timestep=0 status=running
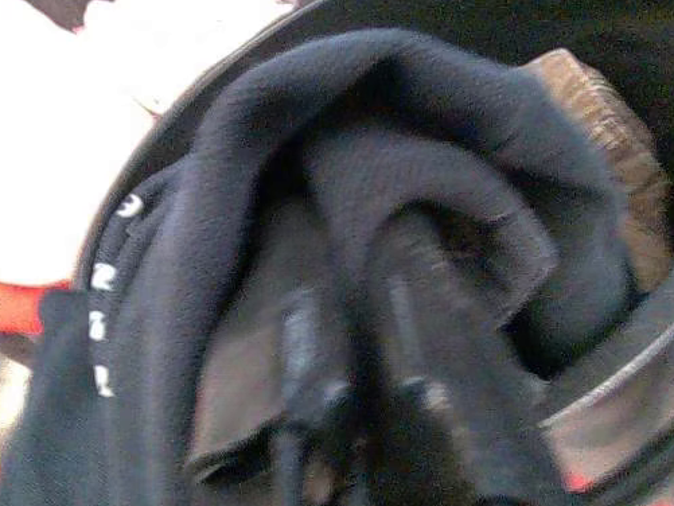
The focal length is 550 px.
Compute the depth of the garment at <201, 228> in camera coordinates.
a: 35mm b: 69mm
b: 69mm
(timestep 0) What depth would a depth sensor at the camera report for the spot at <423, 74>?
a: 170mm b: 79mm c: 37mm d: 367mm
b: 79mm
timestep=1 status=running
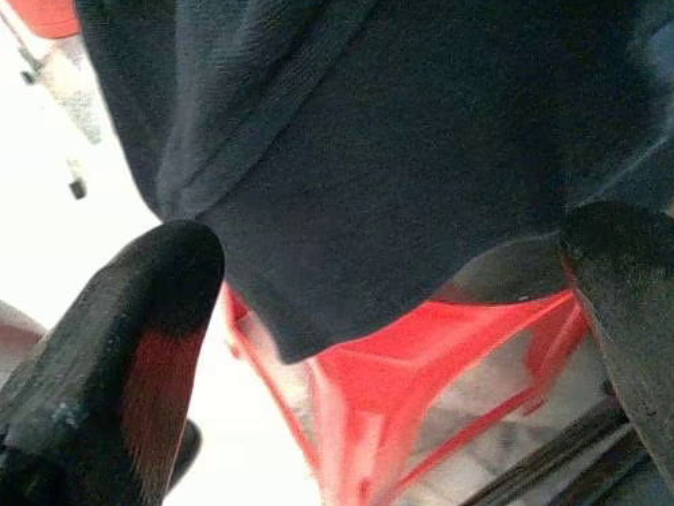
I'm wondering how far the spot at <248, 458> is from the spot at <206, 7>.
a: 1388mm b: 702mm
b: 702mm
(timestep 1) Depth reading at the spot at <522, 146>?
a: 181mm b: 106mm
b: 106mm
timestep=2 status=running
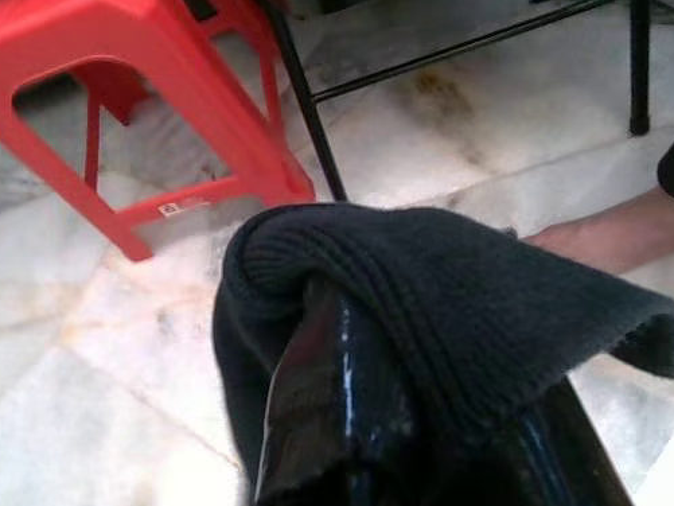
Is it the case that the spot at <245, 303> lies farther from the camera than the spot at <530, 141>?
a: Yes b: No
b: No
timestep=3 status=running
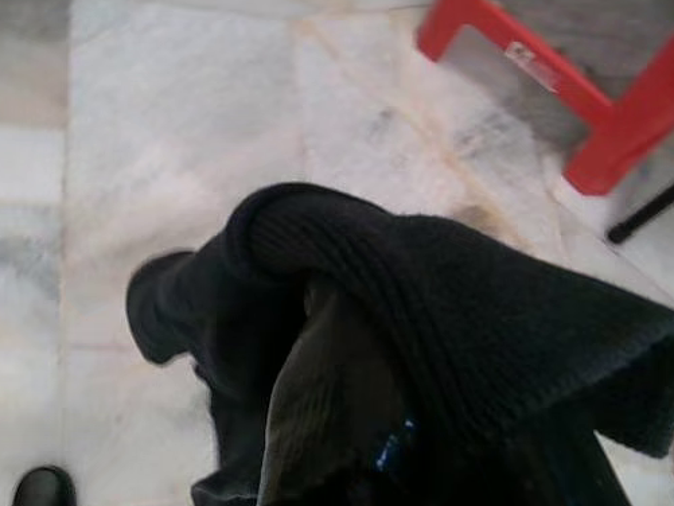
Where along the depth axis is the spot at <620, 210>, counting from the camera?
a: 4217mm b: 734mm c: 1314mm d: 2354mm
b: 734mm
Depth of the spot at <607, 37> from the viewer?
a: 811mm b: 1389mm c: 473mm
a: 811mm
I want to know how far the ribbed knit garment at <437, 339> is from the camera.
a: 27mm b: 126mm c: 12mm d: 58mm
d: 58mm
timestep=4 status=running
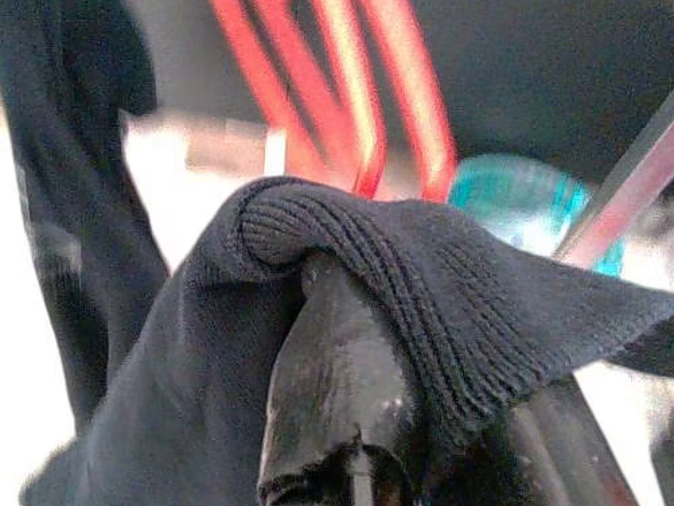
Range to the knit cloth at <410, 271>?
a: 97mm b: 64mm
b: 64mm
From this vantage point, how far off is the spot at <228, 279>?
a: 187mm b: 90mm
b: 90mm
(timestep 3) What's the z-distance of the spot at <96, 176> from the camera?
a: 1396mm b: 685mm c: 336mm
b: 685mm
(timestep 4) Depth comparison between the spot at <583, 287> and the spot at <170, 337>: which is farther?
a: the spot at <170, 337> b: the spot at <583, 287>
a: the spot at <170, 337>
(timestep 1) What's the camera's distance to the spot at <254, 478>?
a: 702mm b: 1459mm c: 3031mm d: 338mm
a: 702mm
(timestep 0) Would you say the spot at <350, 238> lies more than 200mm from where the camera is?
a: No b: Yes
a: No
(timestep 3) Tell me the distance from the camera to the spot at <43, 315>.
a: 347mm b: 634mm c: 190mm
b: 634mm
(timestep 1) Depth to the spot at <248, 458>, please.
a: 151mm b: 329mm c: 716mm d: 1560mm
c: 716mm
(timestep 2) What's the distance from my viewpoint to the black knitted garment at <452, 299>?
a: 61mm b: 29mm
a: 61mm
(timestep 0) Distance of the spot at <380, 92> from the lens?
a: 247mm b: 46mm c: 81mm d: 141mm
c: 81mm
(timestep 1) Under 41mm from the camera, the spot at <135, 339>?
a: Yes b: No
b: No
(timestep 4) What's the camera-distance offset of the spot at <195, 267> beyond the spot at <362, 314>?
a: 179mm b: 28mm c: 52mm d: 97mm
b: 28mm
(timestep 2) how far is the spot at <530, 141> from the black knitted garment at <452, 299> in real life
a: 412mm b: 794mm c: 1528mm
b: 794mm
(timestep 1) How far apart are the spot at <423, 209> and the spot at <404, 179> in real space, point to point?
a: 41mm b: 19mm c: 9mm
c: 9mm
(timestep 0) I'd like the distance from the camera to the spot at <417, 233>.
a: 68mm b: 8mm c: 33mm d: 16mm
a: 68mm
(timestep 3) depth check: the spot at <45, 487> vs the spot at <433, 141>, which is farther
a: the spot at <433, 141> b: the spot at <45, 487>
a: the spot at <433, 141>
